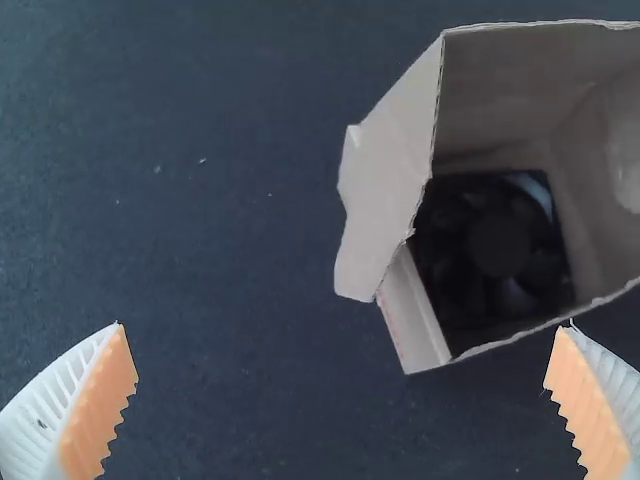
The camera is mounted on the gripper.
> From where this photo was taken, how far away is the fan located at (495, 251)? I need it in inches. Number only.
12.5
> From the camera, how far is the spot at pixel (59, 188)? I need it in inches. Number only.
13.5
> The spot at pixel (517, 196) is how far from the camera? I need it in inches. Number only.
13.6
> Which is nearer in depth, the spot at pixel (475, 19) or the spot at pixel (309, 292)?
spot at pixel (309, 292)
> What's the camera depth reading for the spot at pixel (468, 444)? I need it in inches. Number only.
12.7
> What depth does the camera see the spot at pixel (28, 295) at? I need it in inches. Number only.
12.6
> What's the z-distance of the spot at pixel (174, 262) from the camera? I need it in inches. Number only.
13.3
